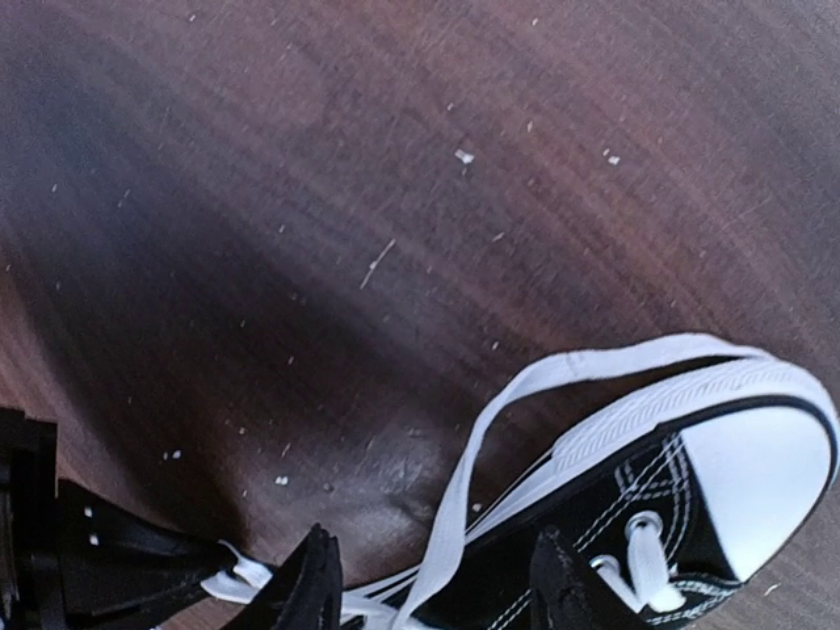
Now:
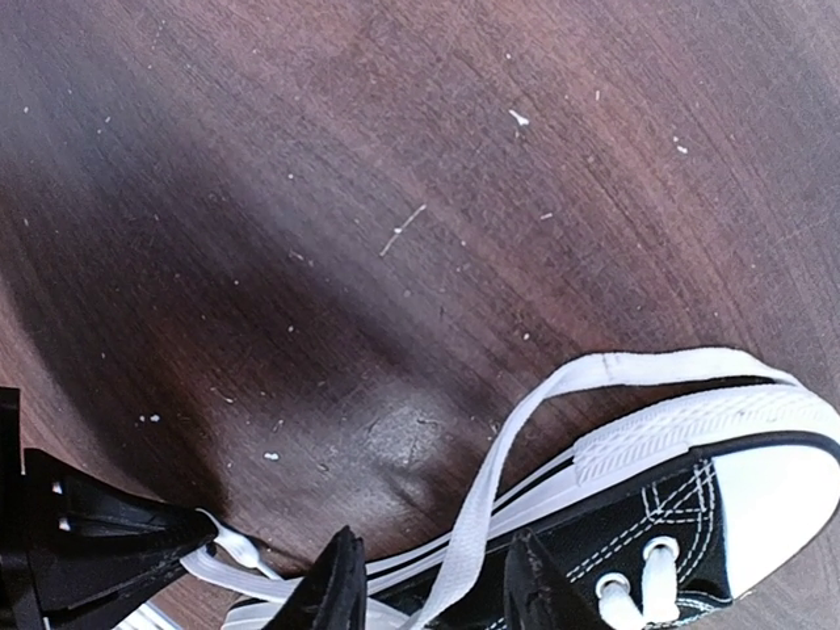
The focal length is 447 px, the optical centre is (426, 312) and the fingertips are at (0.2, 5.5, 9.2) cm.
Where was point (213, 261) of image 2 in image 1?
[221, 308]
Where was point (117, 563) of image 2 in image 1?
[141, 576]
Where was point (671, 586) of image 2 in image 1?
[660, 562]
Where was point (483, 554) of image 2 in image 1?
[463, 545]
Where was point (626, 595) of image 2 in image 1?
[617, 576]
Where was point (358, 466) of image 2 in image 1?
[360, 483]
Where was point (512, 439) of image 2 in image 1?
[483, 437]
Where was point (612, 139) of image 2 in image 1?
[547, 162]
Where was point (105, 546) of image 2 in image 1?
[129, 557]
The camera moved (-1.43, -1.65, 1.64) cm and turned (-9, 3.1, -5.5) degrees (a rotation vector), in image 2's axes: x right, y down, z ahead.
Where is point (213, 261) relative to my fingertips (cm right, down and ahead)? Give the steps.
In image 1: (221, 308)
Lens distortion: significant, but it mostly cancels in the depth
Corrected for the turn = (221, 308) rotated by (9, -3.1, 5.5) degrees = (192, 214)
Parallax in y = 214 - 261 = -47 px
Pixels from centre = 214 - 312 = -98 px
Depth = (focal length × move down - pixels from centre × move ahead) / parallax = (447 × (-1.65) - (-98) × 1.64) / (-47) = (-737.55 - (-160.72)) / (-47) = -576.83 / (-47) = 12.3 cm
Right of the camera ≈ -6.4 cm
Down from the camera ≈ -1.5 cm
Offset = (right, down, depth) - fingertips = (-6.4, -1.5, 12.3) - (0.2, 5.5, 9.2) = (-6.6, -7.0, 3.1) cm
Would the fingertips close on that exact spot? no
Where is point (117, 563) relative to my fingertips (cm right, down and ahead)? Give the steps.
In image 1: (141, 576)
Lens distortion: significant, but it mostly cancels in the depth
Corrected for the turn = (141, 576) rotated by (9, -3.1, 5.5) degrees = (108, 469)
Parallax in y = 469 - 563 = -94 px
Pixels from centre = 469 - 312 = 157 px
Depth = (focal length × move down - pixels from centre × move ahead) / parallax = (447 × (-1.65) - 157 × 1.64) / (-94) = (-737.55 - 257.48) / (-94) = -995.03 / (-94) = 10.6 cm
Right of the camera ≈ -10.2 cm
Down from the camera ≈ 8.3 cm
Offset = (right, down, depth) - fingertips = (-10.2, 8.3, 10.6) - (0.2, 5.5, 9.2) = (-10.4, 2.8, 1.4) cm
Would the fingertips close on that exact spot? no
